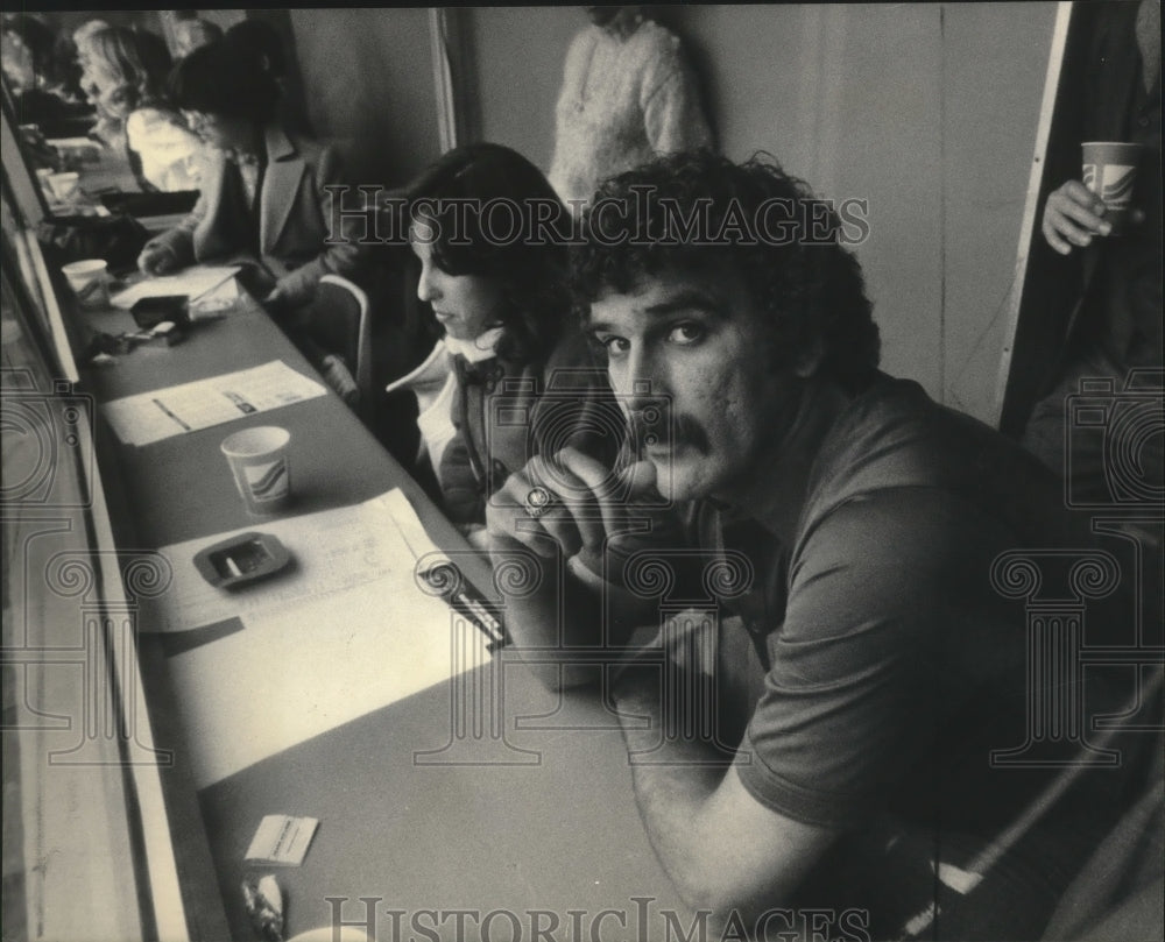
Is the man with curly hair at less than 2000 millimeters from the camera? Write 1 for yes and 0 for no. -> 1
What's the distance to the white paper cup at pixel [1113, 178] from the camera position? [mm] -> 1063
Which of the black ashtray at pixel [241, 560] and point [834, 349] is at the greater distance from the camera? -> black ashtray at pixel [241, 560]
Can you tell how far point [1107, 248] is from the camera? [mm] -> 1087
what depth is point [606, 119] at
[mm] -> 1039
